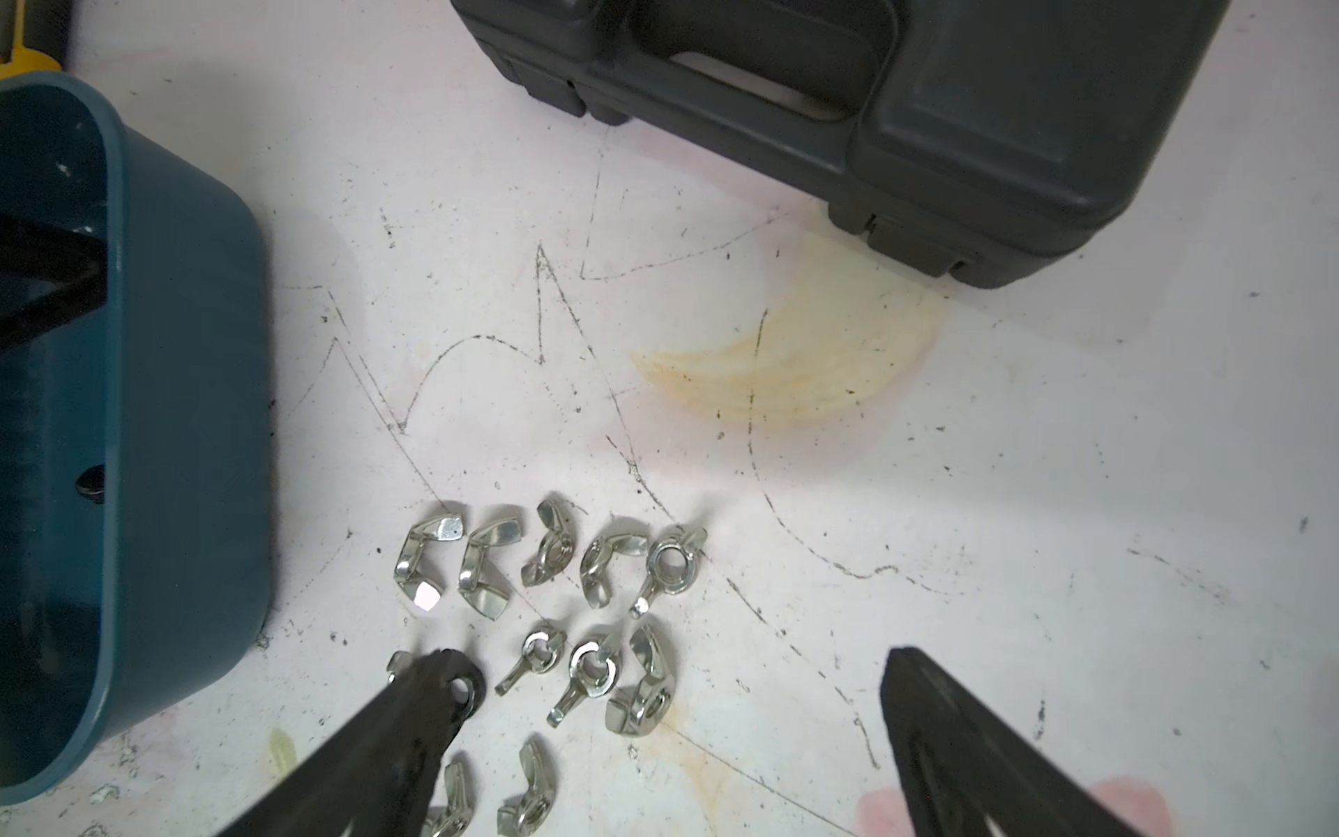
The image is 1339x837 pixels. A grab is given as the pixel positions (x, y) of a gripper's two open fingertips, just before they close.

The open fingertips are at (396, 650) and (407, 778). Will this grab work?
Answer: No

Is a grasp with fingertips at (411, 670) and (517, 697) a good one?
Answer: No

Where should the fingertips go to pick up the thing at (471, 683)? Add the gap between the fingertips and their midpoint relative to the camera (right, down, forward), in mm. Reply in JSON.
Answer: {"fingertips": [[458, 609], [474, 759]], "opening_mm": 56, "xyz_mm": [-82, 107, 197]}

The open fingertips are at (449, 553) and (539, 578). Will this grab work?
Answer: Yes

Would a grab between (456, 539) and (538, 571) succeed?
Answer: Yes

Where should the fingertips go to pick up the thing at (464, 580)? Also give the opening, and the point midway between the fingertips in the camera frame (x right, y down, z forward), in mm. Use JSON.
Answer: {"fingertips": [[455, 552], [534, 578]], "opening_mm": 37, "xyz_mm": [-70, 61, 197]}

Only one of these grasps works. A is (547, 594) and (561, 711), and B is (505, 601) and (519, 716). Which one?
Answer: B

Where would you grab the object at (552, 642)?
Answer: [[488, 694], [575, 617]]

